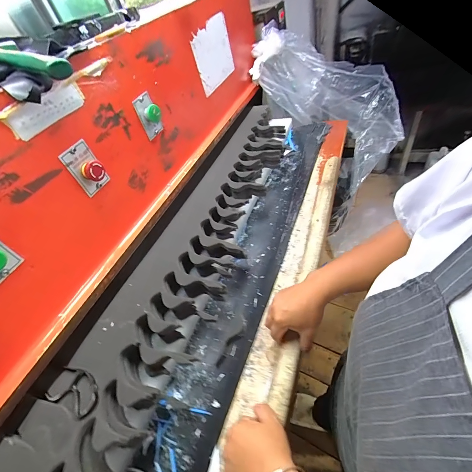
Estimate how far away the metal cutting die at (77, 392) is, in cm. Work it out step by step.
Opposite edges: (55, 379), (96, 404)
Physical span ≈ 8.3 cm
Span in pixels = √((96 − 55)² + (404 − 379)²) = 48 px
Focal length ≈ 270 px
Depth = focal length × physical span ÷ span in pixels = 270 × 8.3 ÷ 48 = 46.7 cm
